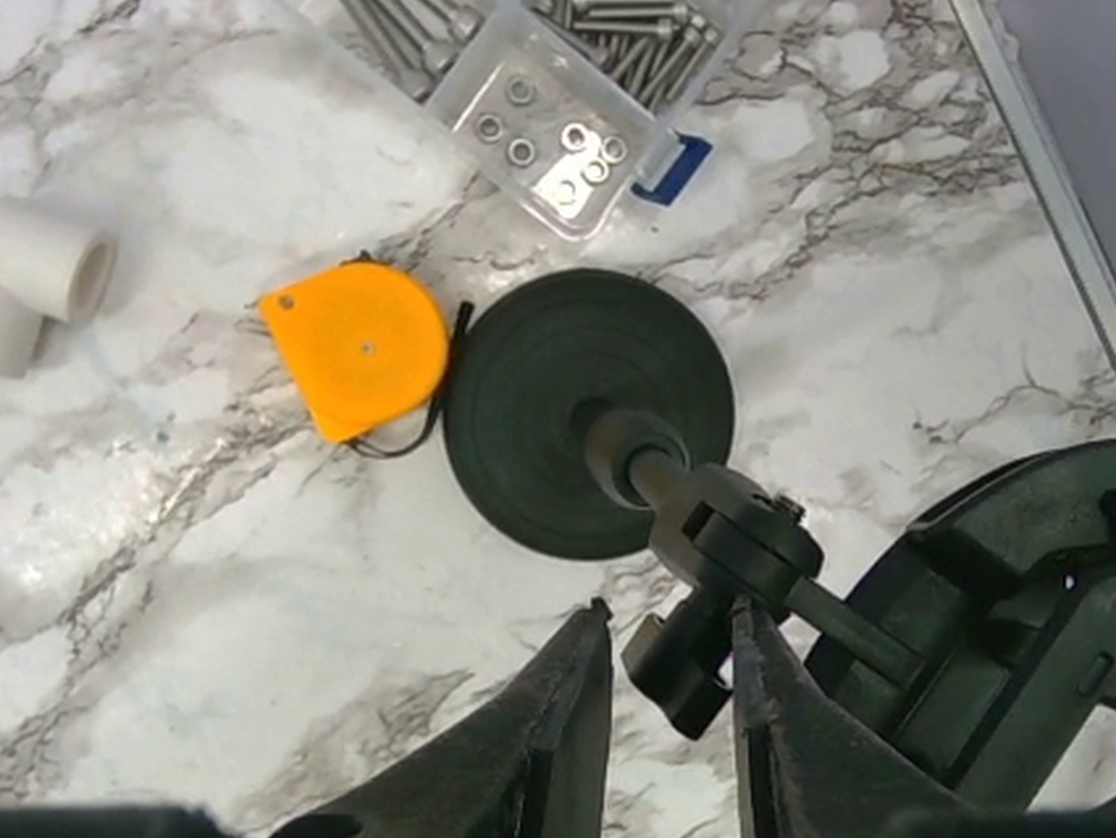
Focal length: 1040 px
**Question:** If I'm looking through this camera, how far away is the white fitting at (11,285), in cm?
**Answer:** 32.4 centimeters

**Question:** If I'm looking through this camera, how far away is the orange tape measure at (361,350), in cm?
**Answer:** 36.0 centimeters

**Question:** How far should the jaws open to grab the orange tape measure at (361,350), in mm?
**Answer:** 56 millimeters

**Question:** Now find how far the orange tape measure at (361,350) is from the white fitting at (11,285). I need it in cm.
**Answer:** 10.7 centimeters

